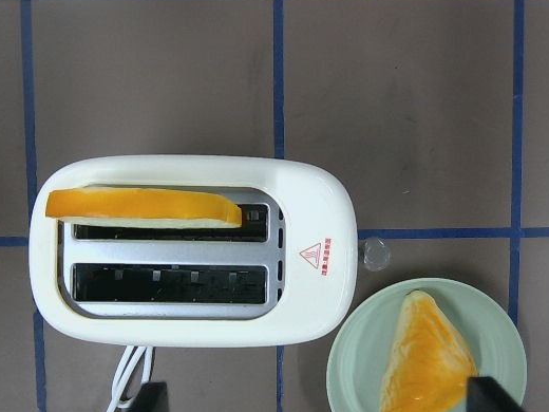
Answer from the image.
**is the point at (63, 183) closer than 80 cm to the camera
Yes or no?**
yes

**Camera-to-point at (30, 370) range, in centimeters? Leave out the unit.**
49.7

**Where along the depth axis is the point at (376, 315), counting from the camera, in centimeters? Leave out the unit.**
49.2

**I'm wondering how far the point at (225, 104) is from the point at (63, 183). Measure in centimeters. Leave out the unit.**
20.1

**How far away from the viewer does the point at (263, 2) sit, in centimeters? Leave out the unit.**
47.8

